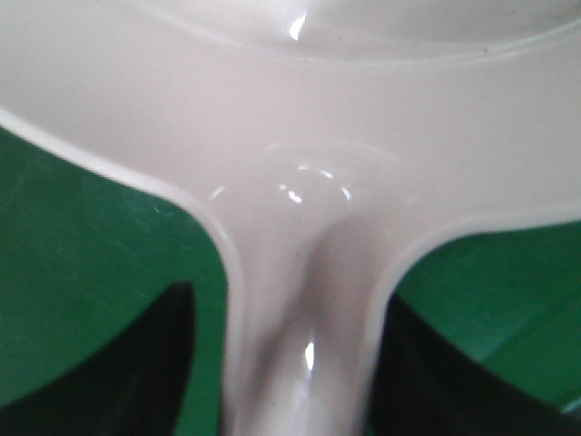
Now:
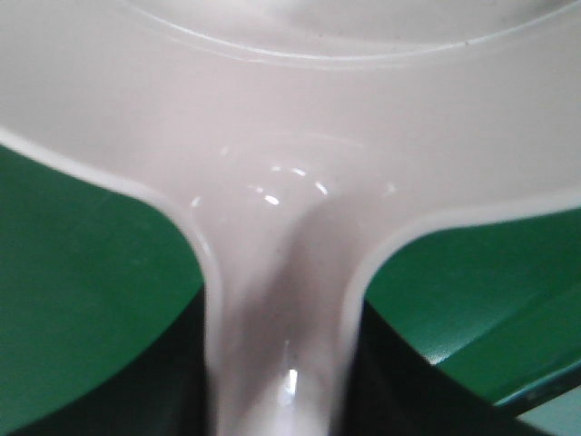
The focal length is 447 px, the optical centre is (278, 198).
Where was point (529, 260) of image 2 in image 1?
[562, 233]
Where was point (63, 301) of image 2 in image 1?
out of view
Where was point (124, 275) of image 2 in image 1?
[53, 296]
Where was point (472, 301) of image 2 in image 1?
[492, 296]
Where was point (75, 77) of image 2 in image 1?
out of view
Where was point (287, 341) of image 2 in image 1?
on the gripper
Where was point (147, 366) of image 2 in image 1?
on the gripper
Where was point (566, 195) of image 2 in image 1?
out of view
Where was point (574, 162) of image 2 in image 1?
out of view
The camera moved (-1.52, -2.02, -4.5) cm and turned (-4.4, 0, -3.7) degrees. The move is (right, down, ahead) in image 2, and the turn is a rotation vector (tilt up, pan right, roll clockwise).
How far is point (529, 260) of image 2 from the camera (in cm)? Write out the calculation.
In image 1: (562, 233)
Lens distortion: small
Without the rotation = (562, 233) rotated by (4.4, 0, 3.7) degrees = (559, 217)
Disparity in y = 217 − 260 = -43 px
Pixels from centre = 217 − 198 = 19 px
Depth = (focal length × move down − pixels from centre × move ahead) ÷ disparity = (447 × (-2.02) − 19 × (-4.5)) ÷ (-43) = (-902.94 − (-85.5)) ÷ (-43) = -817.44 ÷ (-43) = 19.0 cm
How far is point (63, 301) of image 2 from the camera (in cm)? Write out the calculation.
In image 1: out of view, so can't triangulate
Estimated depth ≈ 25.5 cm
